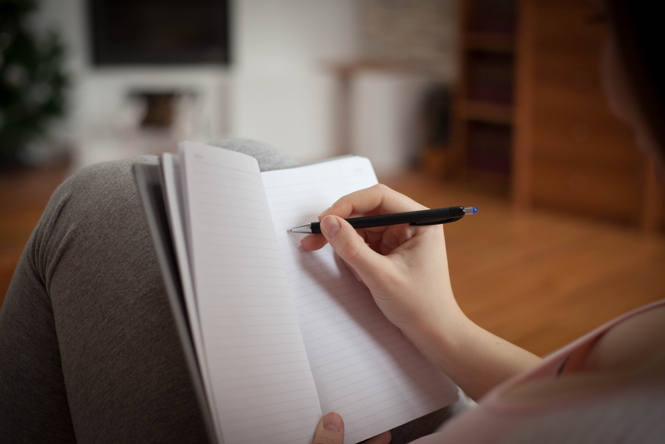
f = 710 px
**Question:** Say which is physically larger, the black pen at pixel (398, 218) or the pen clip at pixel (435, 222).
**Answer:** In real life, the black pen.

